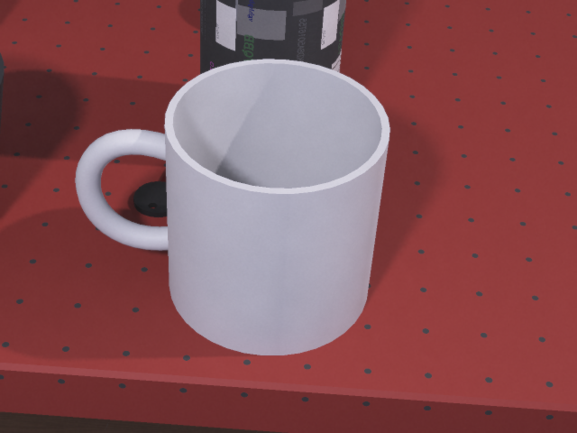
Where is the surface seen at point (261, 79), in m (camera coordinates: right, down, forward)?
(-0.011, -0.056, 0.449)

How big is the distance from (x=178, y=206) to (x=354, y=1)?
27.8 centimetres

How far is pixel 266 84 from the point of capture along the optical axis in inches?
17.77

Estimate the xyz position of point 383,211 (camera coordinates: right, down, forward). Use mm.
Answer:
(44, -2, 509)

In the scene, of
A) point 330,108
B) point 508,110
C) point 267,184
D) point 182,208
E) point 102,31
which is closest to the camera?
point 182,208

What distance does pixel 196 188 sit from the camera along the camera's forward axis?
1.299 feet

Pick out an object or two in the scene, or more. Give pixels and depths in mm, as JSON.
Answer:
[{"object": "mug", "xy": [254, 236], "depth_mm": 398}]

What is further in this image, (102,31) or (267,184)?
(102,31)

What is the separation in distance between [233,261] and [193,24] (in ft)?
0.82

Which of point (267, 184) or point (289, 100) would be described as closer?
point (289, 100)

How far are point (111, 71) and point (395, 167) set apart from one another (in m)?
0.16

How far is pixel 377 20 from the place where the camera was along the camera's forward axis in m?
0.64

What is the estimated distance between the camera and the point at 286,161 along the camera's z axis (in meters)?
0.48

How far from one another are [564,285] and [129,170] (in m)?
0.21

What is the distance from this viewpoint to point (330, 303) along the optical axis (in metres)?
0.43

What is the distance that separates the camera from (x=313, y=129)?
18.21 inches

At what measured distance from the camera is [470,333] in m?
0.45

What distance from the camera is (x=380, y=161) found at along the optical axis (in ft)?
1.33
